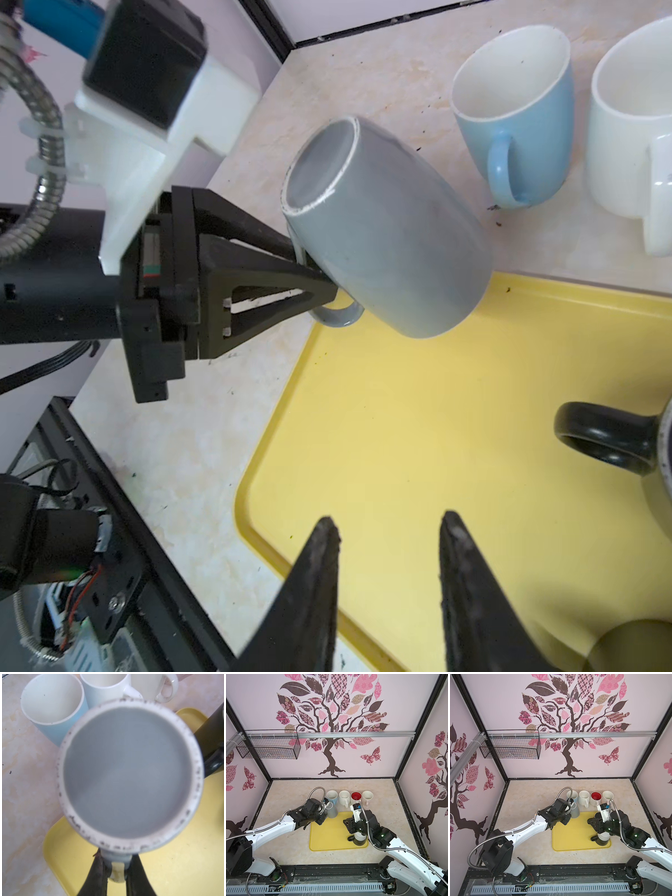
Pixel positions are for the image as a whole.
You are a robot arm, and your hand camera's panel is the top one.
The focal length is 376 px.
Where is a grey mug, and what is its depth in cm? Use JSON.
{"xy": [388, 244], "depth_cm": 18.1}
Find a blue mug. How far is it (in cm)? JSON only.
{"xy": [520, 116], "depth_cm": 24.5}
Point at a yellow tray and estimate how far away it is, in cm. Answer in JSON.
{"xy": [416, 435], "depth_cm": 29.9}
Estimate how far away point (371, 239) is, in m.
0.177
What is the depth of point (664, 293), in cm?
25.7
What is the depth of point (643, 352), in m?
0.247
